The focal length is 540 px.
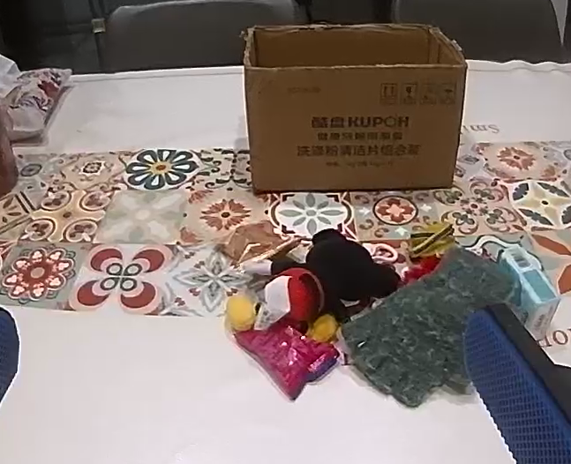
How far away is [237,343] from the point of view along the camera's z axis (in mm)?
455

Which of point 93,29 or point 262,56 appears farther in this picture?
point 93,29

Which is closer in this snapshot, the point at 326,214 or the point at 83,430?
the point at 83,430

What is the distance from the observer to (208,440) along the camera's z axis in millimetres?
380

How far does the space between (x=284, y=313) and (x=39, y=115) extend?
0.540 metres

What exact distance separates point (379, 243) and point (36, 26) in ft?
5.967

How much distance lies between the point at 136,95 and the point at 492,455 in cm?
75.1

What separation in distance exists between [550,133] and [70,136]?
2.336ft

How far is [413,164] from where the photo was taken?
59.6 cm

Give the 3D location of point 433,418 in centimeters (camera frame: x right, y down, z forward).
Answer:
(11.4, 14.4, 38.8)

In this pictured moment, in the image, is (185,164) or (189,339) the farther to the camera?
(185,164)

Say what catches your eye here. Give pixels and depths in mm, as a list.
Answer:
- green knitted cloth (411, 336): 401 mm
- open cardboard box (354, 107): 551 mm
- pink foil packet (292, 358): 415 mm
- light blue tissue pack (530, 292): 412 mm

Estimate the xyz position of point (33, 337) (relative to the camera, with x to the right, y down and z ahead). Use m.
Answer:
(-0.228, 0.103, 0.455)

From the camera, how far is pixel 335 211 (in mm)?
598

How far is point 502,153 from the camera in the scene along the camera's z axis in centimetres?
67.9

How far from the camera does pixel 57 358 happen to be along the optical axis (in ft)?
1.435

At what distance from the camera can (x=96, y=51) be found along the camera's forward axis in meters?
1.891

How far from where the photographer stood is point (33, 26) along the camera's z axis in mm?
1815
